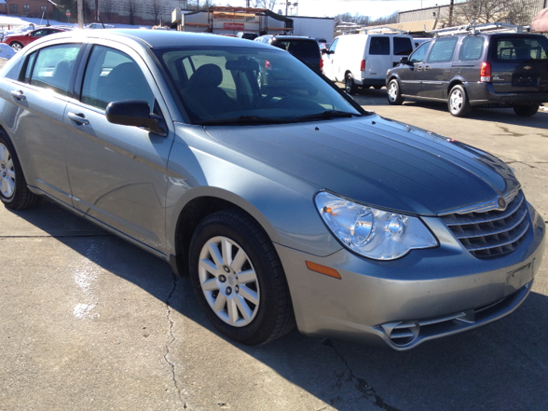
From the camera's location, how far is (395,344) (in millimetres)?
2410

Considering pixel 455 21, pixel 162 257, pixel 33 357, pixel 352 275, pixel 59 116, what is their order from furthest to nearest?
pixel 455 21 → pixel 59 116 → pixel 162 257 → pixel 33 357 → pixel 352 275

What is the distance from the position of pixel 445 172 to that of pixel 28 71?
3634 millimetres

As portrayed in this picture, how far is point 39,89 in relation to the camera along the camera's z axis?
13.9ft

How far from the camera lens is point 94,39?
12.7 ft

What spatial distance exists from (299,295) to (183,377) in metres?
0.73

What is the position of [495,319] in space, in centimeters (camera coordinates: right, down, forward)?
(111, 57, 264)

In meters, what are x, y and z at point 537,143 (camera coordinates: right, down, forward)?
(4.55, -1.06, 9.11)

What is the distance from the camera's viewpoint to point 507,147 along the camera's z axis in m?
8.70

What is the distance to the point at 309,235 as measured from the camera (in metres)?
2.44

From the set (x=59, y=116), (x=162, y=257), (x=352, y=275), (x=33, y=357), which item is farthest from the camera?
(x=59, y=116)

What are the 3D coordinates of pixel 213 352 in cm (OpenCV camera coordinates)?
(-33, 81, 287)

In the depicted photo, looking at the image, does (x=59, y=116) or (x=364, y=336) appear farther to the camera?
(x=59, y=116)

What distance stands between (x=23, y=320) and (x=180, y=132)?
1470 millimetres

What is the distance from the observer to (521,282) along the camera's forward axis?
2.75 m

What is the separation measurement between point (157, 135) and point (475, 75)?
9767mm

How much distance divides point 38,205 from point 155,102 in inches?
98.4

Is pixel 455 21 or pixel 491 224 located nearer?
pixel 491 224

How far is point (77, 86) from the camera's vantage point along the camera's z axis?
383 cm

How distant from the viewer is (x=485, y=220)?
8.73 ft

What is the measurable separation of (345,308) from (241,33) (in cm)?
2704

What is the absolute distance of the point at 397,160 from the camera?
2.90 meters
